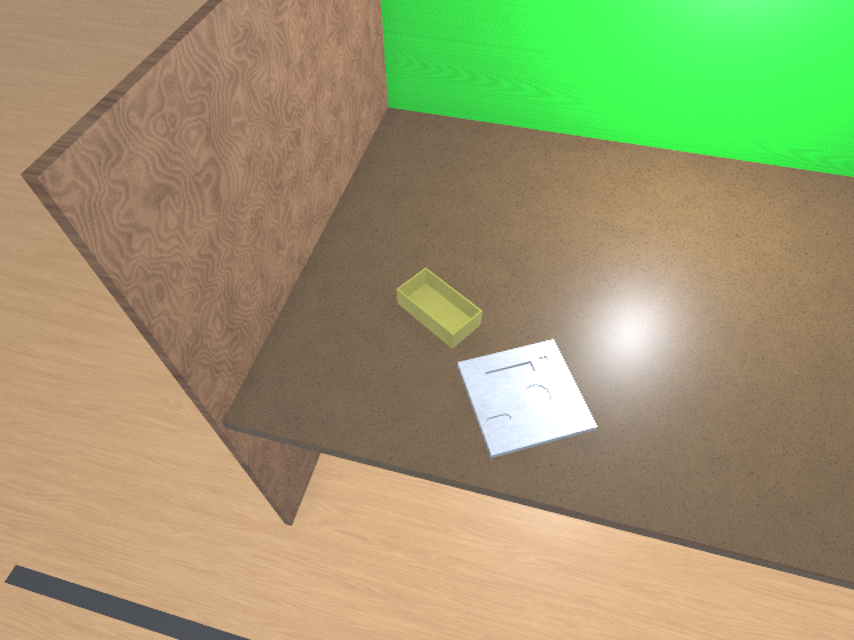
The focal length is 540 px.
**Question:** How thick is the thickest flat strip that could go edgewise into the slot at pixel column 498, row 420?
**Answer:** 2 cm

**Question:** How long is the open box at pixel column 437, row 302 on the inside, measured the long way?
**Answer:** 16 cm

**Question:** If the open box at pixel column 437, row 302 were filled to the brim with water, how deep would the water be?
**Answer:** 5 cm

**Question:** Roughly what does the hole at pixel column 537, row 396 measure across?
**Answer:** 5 cm

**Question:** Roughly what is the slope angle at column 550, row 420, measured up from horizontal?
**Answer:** 0 deg

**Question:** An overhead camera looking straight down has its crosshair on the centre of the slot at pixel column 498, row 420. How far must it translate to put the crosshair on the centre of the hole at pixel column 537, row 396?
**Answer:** 9 cm

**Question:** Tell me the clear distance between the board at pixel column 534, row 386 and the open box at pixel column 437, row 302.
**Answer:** 4 cm

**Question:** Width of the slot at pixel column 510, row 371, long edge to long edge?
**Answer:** 2 cm

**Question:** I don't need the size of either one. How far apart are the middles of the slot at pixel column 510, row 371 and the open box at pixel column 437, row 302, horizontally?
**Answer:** 20 cm

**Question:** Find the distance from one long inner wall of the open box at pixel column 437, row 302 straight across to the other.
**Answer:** 8 cm

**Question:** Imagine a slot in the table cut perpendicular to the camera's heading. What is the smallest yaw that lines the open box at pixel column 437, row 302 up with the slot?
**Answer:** 46 deg

